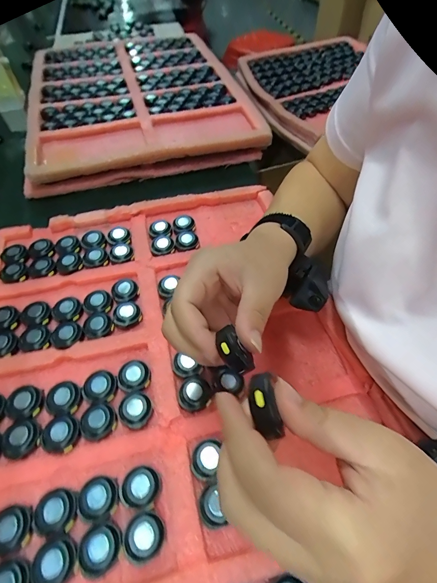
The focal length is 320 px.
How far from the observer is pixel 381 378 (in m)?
0.291

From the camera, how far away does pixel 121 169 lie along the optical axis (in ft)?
1.600

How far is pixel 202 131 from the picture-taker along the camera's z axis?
1.770ft

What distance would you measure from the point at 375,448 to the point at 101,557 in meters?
0.199

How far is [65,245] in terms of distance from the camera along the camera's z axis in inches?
15.50

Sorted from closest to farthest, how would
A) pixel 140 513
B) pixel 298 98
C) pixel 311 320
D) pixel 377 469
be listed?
pixel 377 469 → pixel 140 513 → pixel 311 320 → pixel 298 98

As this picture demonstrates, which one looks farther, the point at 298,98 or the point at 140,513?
the point at 298,98

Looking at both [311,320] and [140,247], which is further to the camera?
[140,247]

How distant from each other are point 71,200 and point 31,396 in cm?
33.3

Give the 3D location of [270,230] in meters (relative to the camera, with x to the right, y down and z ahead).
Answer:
(0.047, -0.055, 0.290)

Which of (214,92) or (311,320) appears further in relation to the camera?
(214,92)

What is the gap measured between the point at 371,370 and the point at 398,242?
0.123 m

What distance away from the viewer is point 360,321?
263 millimetres

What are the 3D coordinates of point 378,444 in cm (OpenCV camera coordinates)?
(7.3, 7.0, 14.6)

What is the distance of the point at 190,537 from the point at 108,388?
13.3 cm

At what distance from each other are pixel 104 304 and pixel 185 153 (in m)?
0.292

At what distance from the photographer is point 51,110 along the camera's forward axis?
570 millimetres

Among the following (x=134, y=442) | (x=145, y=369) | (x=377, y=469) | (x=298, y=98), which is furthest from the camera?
(x=298, y=98)

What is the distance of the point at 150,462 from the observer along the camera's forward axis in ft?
0.850

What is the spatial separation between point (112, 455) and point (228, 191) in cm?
35.1

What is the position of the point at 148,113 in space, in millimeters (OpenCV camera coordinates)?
(-123, -311, 561)

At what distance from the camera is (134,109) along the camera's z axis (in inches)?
22.86

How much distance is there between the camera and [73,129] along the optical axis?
0.531 m
